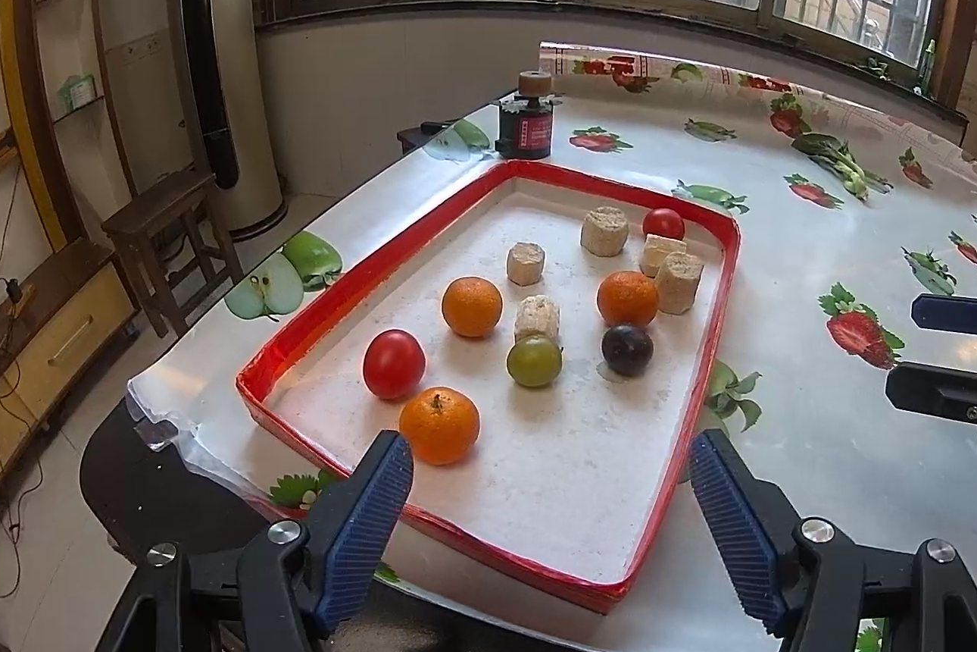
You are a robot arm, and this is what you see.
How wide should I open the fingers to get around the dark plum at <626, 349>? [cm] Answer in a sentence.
Width-wise, the dark plum at <626, 349> comes in at 2.7 centimetres.
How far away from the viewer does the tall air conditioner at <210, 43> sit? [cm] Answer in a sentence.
From the lens, the tall air conditioner at <210, 43> is about 115.8 centimetres away.
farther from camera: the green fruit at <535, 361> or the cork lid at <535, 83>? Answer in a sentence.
Of the pair the green fruit at <535, 361> and the cork lid at <535, 83>, the one farther out is the cork lid.
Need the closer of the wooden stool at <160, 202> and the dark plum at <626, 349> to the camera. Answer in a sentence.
Weighing the wooden stool at <160, 202> against the dark plum at <626, 349> for camera distance, the nearer is the dark plum.
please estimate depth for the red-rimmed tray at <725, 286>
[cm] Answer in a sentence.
The range from the camera to the red-rimmed tray at <725, 286> is 28.7 centimetres.
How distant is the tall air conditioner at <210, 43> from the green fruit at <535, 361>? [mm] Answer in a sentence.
The straight-line distance between the green fruit at <535, 361> and the tall air conditioner at <210, 43> is 1853 millimetres.
